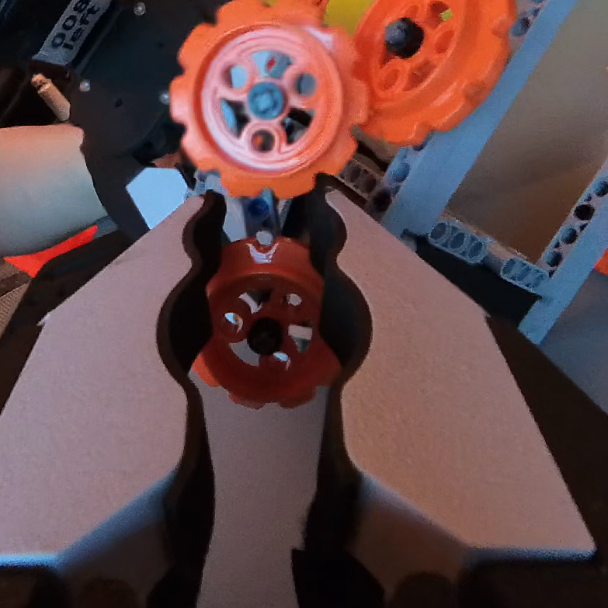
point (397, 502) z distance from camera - 0.07 m
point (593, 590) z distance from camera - 0.06 m
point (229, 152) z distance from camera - 0.12 m
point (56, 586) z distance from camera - 0.06 m
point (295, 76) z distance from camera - 0.12 m
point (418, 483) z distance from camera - 0.07 m
